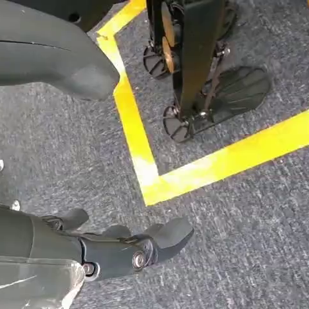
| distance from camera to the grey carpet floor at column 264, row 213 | 21.4 inches |
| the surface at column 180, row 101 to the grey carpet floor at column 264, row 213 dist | 10.2 inches |
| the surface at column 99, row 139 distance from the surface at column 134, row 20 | 13.6 inches |
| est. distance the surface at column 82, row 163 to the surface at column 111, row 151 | 4.3 inches |
